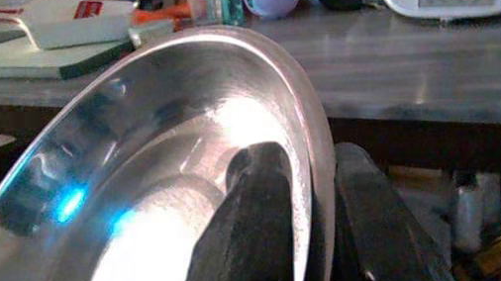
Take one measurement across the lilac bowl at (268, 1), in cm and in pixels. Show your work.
Physical span ≈ 12.2 cm
Opposite edges: (245, 3), (298, 0)
Span in the image = √((298 - 245)² + (3 - 0)²) = 53 px
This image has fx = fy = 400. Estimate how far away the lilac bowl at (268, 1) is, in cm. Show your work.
Distance from the camera = focal length × physical span / span in the image = 400 × 12.2 / 53 = 92.1 cm
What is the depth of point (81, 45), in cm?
79.2
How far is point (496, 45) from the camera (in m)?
0.573
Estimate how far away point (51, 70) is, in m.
0.663
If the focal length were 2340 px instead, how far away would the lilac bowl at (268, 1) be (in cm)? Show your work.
Distance from the camera = focal length × physical span / span in the image = 2340 × 12.2 / 53 = 538.6 cm
